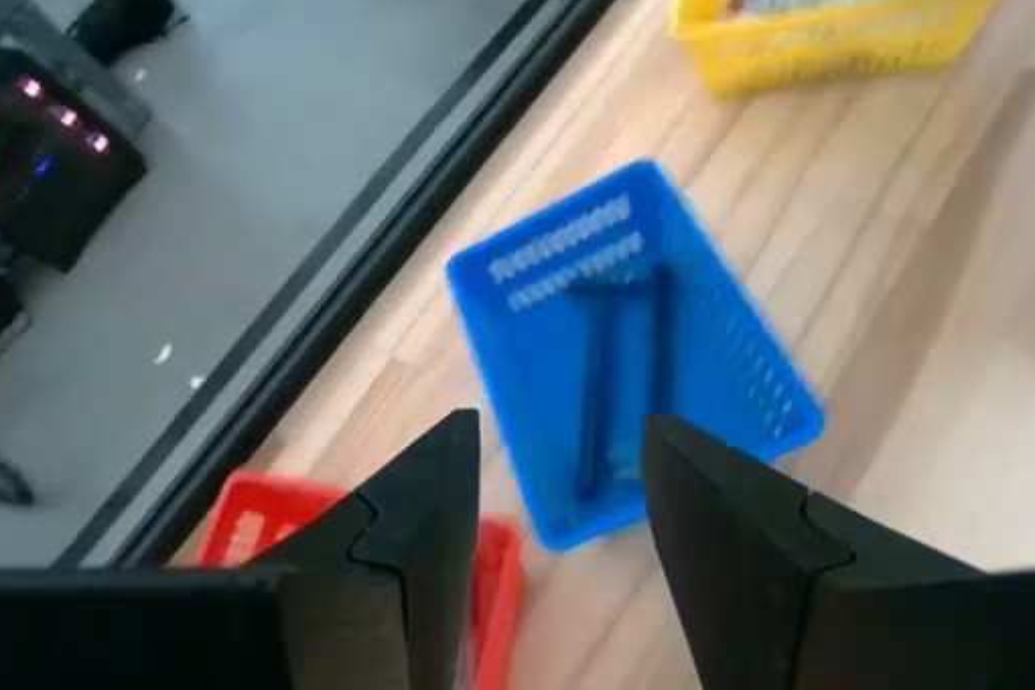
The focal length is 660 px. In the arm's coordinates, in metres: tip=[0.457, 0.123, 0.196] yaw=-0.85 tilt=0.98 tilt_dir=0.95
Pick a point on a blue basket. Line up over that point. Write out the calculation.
Blue basket: pixel (741, 356)
Where the gripper would land: (687, 637)
Offset right in the picture: about 0.042 m
Offset up in the picture: about 0.103 m
Picture right, in the arm's axes = (cos(yaw), sin(yaw)) = (cos(-0.85), sin(-0.85)) = (0.660, -0.751)
Picture up, in the arm's axes = (-sin(yaw), cos(yaw)) = (0.751, 0.660)
Move = offset right * picture right + offset up * picture up = 0.042 * (0.660, -0.751) + 0.103 * (0.751, 0.660) = (0.105, 0.036) m
Goal = tip + move = (0.457, 0.123) + (0.105, 0.036) = (0.562, 0.159) m
Length of the move = sqrt(0.105^2 + 0.036^2) = 0.111 m
Already lined up (within 0.02 m)? 0.111 >= 0.02, so no
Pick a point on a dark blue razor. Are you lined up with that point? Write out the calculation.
Dark blue razor: pixel (595, 390)
Where the gripper would land: (687, 637)
Offset right in the picture: about -0.026 m
Offset up in the picture: about 0.110 m
Picture right, in the arm's axes = (cos(yaw), sin(yaw)) = (cos(-0.85), sin(-0.85)) = (0.660, -0.751)
Picture up, in the arm's axes = (-sin(yaw), cos(yaw)) = (0.751, 0.660)
Move = offset right * picture right + offset up * picture up = -0.026 * (0.660, -0.751) + 0.110 * (0.751, 0.660) = (0.065, 0.092) m
Goal = tip + move = (0.457, 0.123) + (0.065, 0.092) = (0.522, 0.215) m
Length of the move = sqrt(0.065^2 + 0.092^2) = 0.113 m
Lined up (within 0.02 m)? 0.113 >= 0.02, so no
